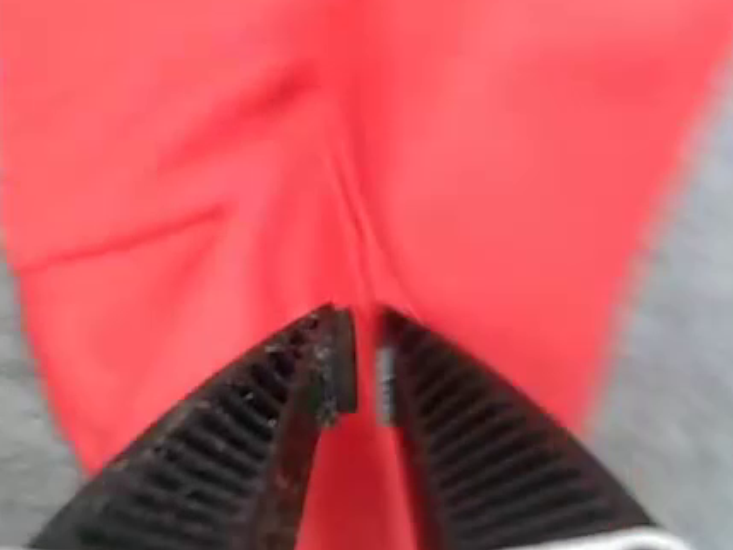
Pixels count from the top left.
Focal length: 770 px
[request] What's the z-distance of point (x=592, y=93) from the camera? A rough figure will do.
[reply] 16 centimeters
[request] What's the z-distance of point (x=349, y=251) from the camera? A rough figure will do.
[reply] 16 centimeters
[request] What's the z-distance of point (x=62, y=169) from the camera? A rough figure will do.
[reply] 15 centimeters
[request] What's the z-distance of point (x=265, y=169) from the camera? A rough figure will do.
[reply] 16 centimeters
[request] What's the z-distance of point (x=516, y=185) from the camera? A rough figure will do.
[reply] 16 centimeters
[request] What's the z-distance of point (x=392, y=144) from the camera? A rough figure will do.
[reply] 16 centimeters
